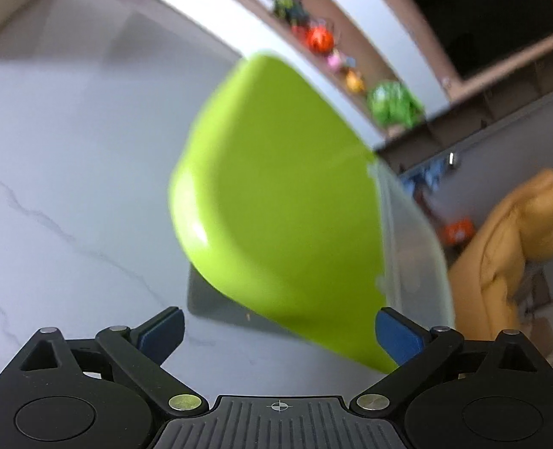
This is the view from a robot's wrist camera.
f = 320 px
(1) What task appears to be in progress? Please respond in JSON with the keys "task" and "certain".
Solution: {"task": "approaching a rounded object with a gripper, possibly to grasp it", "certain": false}
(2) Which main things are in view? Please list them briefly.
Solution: Black gripper fingers, a lime-green rounded object, a pale veined surface, shelving, small colourful items
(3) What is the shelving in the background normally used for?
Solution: It is normally used for storing or displaying items.
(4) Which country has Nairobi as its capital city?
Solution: Kenya
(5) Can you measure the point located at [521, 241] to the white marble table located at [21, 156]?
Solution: approx 59.9 inches
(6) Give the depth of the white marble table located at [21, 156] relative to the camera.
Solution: I'd say 7.9 inches.
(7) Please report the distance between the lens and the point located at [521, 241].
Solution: The point located at [521, 241] sits about 41.8 inches away.
